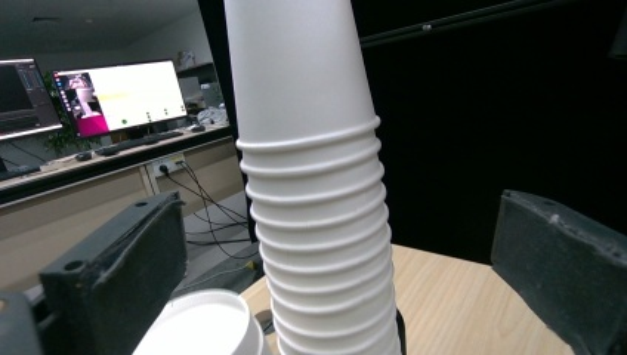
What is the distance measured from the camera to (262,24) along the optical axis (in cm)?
15.0

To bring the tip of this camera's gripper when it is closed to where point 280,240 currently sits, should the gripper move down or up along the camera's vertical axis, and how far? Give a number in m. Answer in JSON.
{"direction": "down", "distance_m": 0.028}

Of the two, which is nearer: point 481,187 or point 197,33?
point 481,187

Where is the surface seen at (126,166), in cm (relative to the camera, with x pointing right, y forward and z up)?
(-63.3, 108.0, 3.9)

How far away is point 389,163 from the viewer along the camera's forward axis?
1177mm

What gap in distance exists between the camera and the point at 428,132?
106.0 centimetres

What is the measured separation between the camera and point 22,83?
1486 millimetres

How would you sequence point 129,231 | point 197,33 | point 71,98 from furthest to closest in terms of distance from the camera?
point 197,33, point 71,98, point 129,231

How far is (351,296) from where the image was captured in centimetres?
18.5

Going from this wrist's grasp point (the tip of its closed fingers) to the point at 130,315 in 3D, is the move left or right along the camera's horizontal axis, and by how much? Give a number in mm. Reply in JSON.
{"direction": "left", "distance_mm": 48}

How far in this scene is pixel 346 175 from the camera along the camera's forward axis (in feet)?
0.547

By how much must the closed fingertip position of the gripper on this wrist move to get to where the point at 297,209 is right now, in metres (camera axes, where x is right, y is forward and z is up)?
(-0.018, 0.056, -0.009)

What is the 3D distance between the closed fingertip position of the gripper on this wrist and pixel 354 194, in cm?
5.7

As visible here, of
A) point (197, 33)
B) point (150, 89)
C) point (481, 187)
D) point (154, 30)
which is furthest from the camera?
point (154, 30)

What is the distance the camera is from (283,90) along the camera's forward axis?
15.5 cm

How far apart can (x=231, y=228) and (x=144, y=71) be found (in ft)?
3.258

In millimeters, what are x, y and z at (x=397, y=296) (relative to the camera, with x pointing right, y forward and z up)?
(115, 442, -164)

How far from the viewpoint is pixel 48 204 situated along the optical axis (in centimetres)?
125.0

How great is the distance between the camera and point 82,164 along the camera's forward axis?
1005mm

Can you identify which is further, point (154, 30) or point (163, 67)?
point (154, 30)

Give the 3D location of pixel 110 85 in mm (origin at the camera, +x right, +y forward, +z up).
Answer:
(-1074, 1681, 490)

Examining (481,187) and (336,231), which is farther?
(481,187)

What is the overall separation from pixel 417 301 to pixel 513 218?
0.388 m

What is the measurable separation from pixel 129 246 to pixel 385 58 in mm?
1129

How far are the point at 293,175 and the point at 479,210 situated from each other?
1.030m

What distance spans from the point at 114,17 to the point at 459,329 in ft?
19.598
